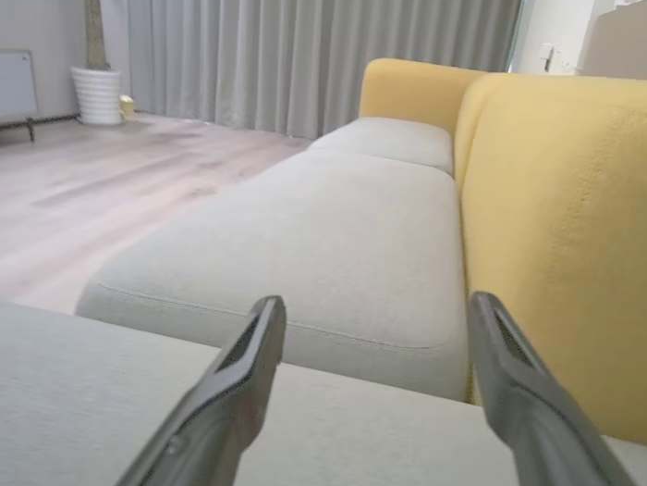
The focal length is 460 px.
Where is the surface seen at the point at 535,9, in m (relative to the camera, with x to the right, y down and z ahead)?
(1.228, -1.355, 2.595)

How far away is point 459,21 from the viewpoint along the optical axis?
3330 millimetres

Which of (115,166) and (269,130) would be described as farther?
(269,130)

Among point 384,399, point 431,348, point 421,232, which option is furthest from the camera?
point 421,232

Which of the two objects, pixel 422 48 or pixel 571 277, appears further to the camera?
pixel 422 48

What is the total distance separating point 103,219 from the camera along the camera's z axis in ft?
5.842

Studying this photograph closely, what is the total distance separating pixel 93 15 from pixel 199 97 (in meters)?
0.950

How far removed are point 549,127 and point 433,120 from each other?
2.256 metres

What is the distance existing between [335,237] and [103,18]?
3.618 m

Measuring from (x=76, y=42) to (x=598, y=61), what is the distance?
3.352 m

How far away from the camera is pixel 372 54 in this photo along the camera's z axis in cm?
355.8

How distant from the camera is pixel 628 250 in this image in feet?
1.330

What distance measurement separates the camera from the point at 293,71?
12.210 ft

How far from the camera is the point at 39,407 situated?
368mm

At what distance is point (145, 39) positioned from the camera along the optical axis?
394.8cm

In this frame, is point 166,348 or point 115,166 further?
point 115,166

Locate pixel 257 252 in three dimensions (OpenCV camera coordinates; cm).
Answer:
(-10.1, 1.5, 72.2)

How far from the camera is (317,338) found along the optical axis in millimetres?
585

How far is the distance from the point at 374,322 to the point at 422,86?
237.7cm

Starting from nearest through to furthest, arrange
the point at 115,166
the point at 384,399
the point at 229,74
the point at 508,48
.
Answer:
the point at 384,399 < the point at 115,166 < the point at 508,48 < the point at 229,74

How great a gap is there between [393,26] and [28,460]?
3.672 meters

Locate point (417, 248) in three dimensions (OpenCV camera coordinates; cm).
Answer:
(17.2, 1.0, 82.4)

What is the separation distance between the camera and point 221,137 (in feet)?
11.407
